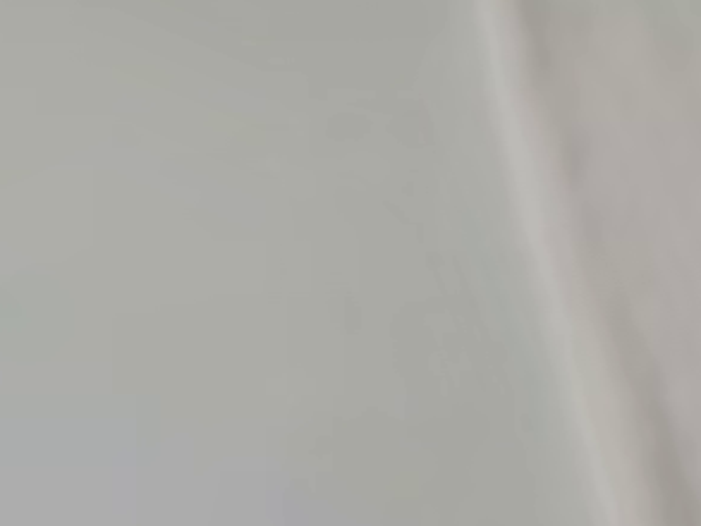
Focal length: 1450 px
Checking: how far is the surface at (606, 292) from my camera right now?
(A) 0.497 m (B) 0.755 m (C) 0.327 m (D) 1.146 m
(A) 0.497 m
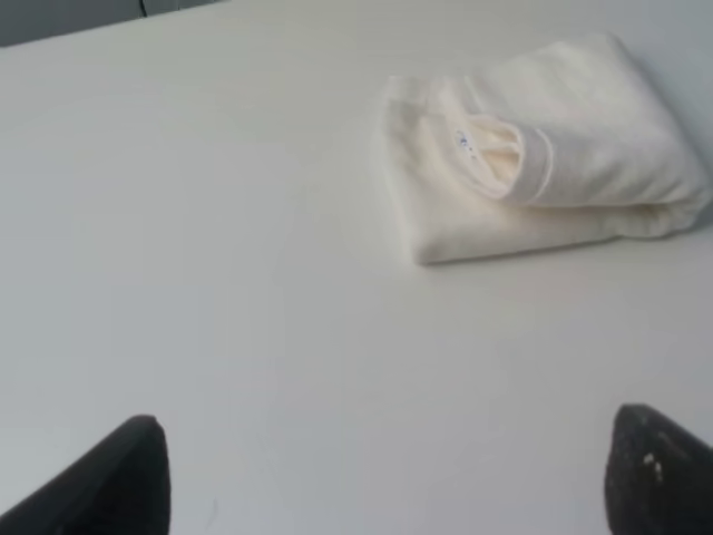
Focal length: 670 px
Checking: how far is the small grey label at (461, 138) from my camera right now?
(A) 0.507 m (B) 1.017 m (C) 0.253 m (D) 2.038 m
(A) 0.507 m
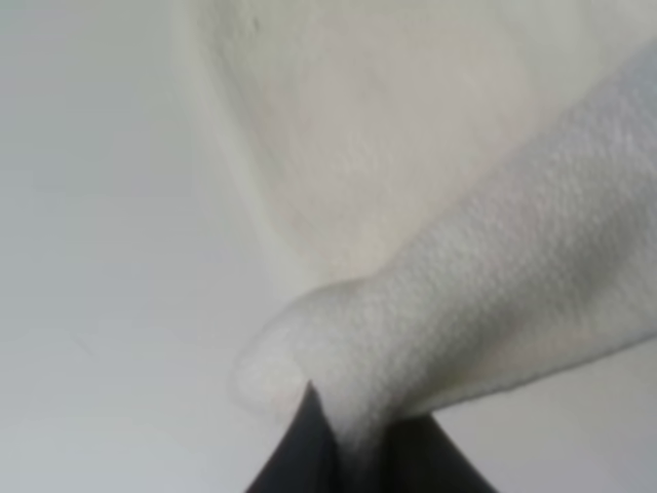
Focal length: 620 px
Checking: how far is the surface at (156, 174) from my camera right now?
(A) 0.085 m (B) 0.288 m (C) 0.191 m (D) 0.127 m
(B) 0.288 m
